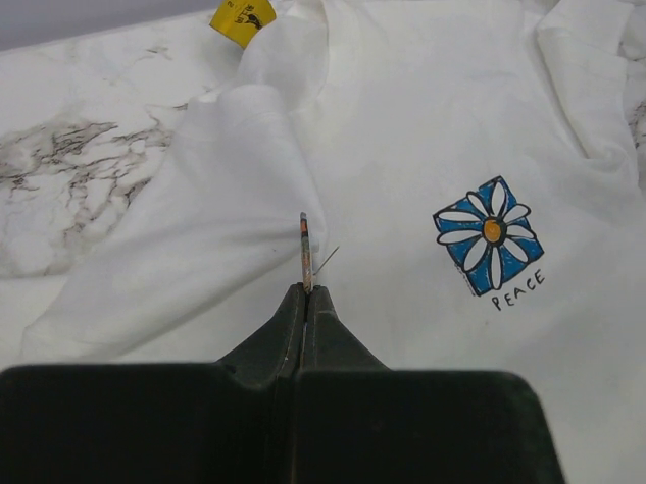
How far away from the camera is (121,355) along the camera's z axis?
22.7 centimetres

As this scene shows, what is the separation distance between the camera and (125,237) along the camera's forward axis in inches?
9.41

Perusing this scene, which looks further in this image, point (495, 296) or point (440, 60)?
point (440, 60)

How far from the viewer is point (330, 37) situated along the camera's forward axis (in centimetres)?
32.3

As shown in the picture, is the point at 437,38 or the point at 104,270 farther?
the point at 437,38

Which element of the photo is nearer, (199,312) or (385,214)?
(199,312)

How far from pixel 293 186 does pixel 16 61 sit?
0.716 ft

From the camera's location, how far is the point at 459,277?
0.925 ft

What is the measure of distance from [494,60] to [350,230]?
21.4 centimetres

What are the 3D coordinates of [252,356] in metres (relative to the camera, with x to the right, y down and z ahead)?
(-0.015, 0.024, 0.084)

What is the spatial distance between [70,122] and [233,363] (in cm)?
25.5

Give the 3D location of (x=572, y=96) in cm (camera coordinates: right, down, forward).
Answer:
(22.3, -13.1, 35.4)

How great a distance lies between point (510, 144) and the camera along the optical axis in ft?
1.070

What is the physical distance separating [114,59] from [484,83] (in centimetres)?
29.0

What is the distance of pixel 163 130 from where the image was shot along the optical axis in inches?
10.69

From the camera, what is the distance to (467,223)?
0.296m

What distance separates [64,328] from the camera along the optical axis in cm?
21.9

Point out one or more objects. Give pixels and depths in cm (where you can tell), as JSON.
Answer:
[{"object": "fabric", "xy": [427, 129], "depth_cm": 31.4}, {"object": "brooch", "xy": [306, 252]}]
